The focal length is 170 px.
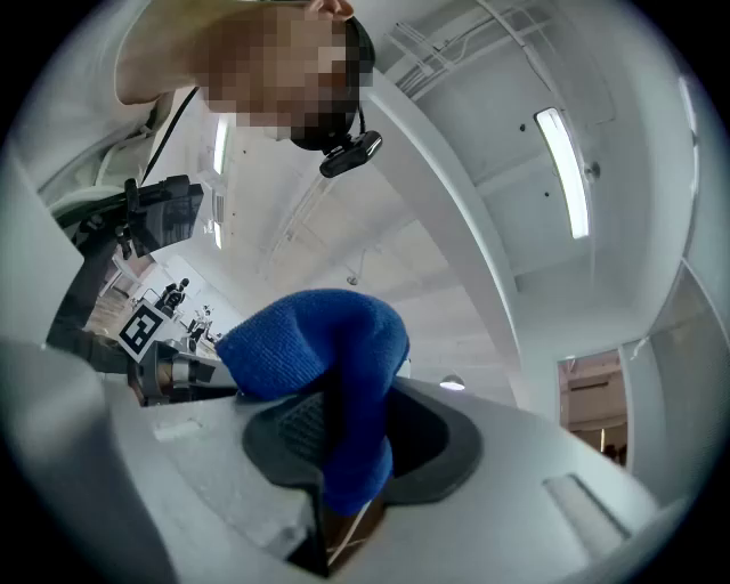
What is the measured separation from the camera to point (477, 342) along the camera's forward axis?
3440 millimetres

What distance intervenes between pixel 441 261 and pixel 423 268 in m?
0.349

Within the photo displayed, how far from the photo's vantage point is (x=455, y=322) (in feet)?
11.259

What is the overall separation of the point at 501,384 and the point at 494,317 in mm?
4457

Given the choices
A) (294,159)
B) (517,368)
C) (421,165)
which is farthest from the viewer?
(294,159)

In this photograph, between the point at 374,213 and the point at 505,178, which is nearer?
the point at 505,178

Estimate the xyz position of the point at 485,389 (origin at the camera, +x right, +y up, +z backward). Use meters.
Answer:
(3.591, -2.951, -4.161)

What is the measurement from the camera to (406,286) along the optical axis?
3406 millimetres

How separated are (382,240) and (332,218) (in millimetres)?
951

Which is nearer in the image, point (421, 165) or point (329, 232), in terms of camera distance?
point (421, 165)

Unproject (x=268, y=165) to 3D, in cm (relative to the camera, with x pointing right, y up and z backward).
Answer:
(-162.1, 209.6, -227.5)

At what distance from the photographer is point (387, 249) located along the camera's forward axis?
2927 mm

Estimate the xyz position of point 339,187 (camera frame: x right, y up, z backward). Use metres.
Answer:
(-0.401, 1.573, -2.363)

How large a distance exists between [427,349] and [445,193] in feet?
14.309

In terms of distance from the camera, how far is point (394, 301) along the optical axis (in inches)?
151.51

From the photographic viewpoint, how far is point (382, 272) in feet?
11.041

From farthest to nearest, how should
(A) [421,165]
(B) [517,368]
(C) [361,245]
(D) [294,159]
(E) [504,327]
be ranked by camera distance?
1. (C) [361,245]
2. (D) [294,159]
3. (B) [517,368]
4. (E) [504,327]
5. (A) [421,165]

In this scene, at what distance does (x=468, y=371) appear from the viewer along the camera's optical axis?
13.295ft

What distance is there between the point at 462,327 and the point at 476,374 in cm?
182.9

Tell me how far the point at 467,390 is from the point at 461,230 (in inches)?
229.93

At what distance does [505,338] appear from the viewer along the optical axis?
1280 millimetres

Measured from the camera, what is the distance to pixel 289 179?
94.38 inches

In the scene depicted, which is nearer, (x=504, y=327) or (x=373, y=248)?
(x=504, y=327)
